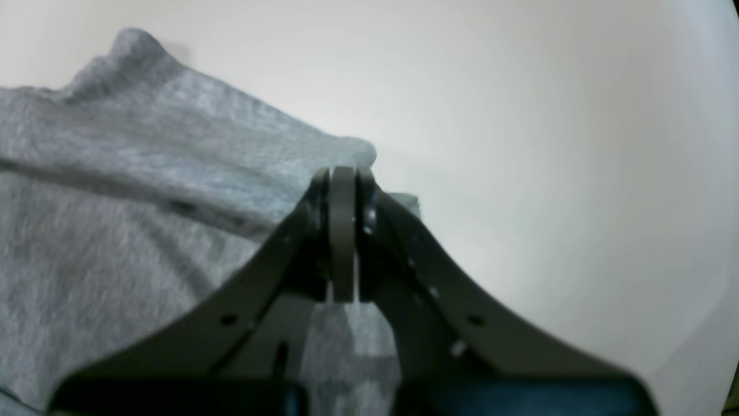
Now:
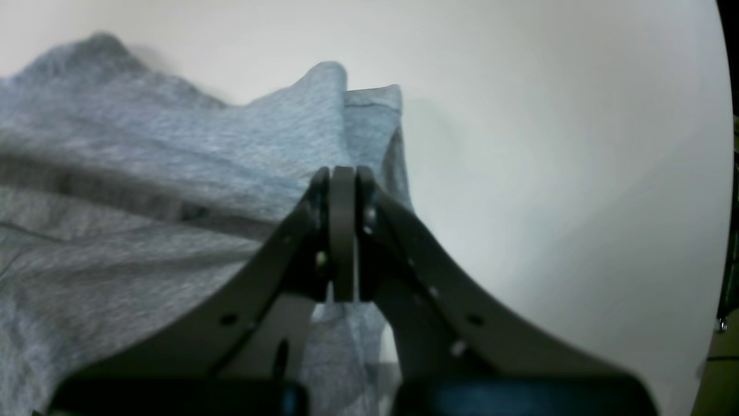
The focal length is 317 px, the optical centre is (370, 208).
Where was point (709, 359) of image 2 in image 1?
out of view
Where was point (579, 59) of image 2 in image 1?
[612, 211]
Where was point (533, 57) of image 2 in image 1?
[564, 211]
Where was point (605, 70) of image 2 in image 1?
[639, 223]
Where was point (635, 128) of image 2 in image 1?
[669, 285]
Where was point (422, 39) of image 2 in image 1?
[447, 197]
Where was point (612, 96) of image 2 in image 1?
[645, 250]
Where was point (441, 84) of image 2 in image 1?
[465, 245]
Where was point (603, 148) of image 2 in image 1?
[634, 308]
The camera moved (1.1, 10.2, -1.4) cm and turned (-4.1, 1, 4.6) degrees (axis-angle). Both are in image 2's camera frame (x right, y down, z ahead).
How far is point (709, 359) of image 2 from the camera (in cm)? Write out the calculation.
Same point in image 1: out of view, so can't triangulate
Estimated depth ≈ 29.7 cm
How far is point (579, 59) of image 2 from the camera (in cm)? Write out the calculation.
Same point in image 1: (612, 211)
Lens distortion: small
Without the rotation = (612, 211) rotated by (4.1, -1, -4.6) degrees = (603, 169)
Shift in y = 169 - 59 = 110 px
Pixels from centre = 169 - 208 = -39 px
Depth = (focal length * move down - pixels from centre * move ahead) / shift = (317 * 10.2 - (-39) * (-1.4)) / 110 = (3233.4 - 54.6) / 110 = 3178.8 / 110 = 28.9 cm
